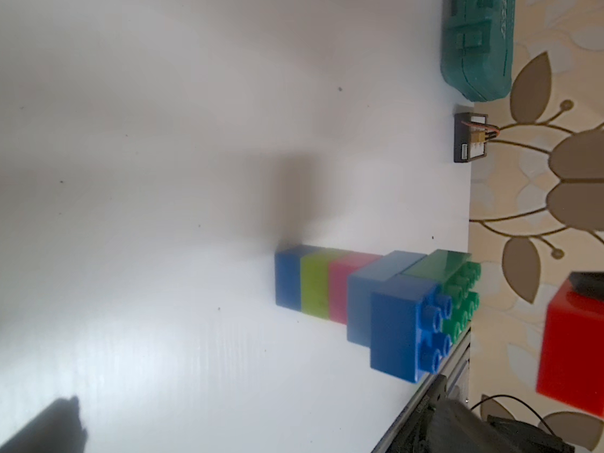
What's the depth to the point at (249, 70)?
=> 18.9 centimeters
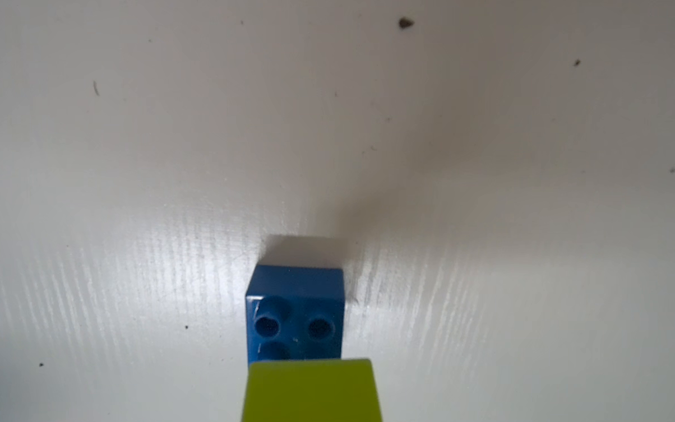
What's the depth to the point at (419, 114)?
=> 12.3 centimeters
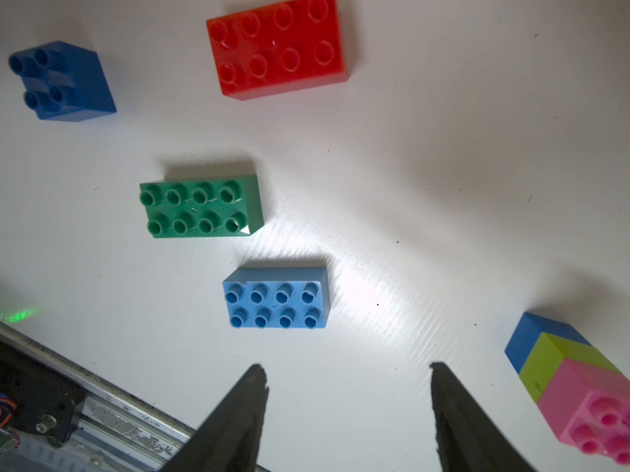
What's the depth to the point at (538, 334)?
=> 14.3 centimeters
